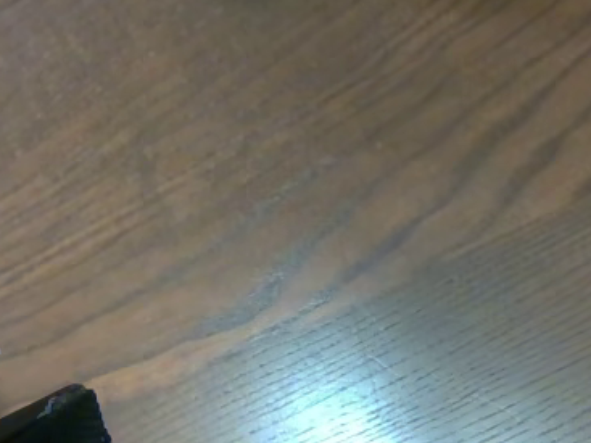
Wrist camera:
How far does the spot at pixel <37, 168> lie from the point of view of this shot, in cm? Tell me briefly.
Answer:
Looks like 26.2 cm.
Quick one: depth of the spot at pixel <119, 302>, in cm? Tell me briefly.
Answer:
Depth: 26.5 cm.
Tell me if the spot at pixel <132, 2> is nearer to the camera than 10 cm.
Answer:
No.
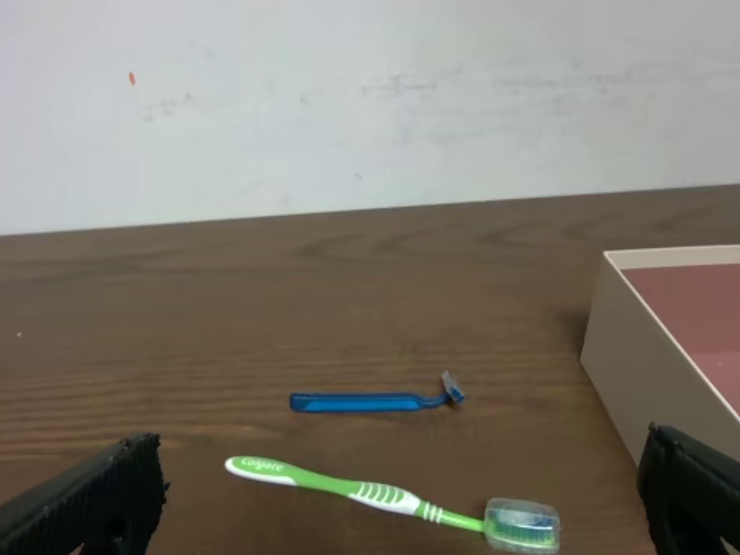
How far does the spot at pixel <709, 421> lie from the point of view of this shot, in cm? Tell me briefly.
Answer:
Looks like 22.7 cm.
Quick one: depth of the spot at pixel <504, 355>, in cm? Tell me briefly.
Answer:
Depth: 37.5 cm.
Tell me if the spot at pixel <122, 43> is nearer to the camera than 110 cm.
Answer:
Yes.
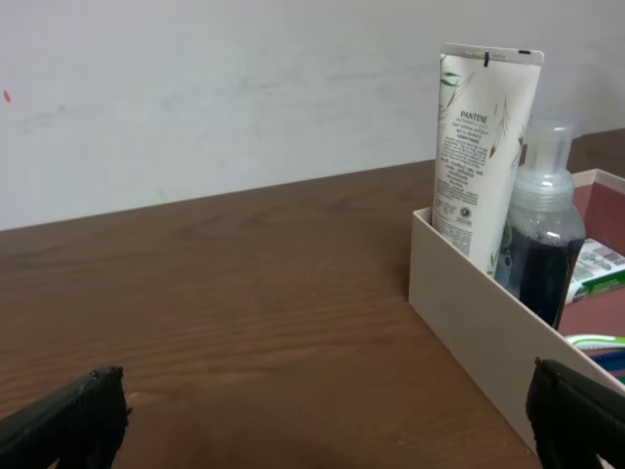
How far does the spot at pixel <81, 193> lie from the point of view of this shot, in cm? Tell me briefly.
Answer:
Looks like 56.2 cm.
Quick one: depth of the spot at pixel <43, 82>, in cm? Tell me briefly.
Answer:
Depth: 49.0 cm.
Tell me if the spot at pixel <573, 94> is nearer to the camera than 27 cm.
Answer:
No.
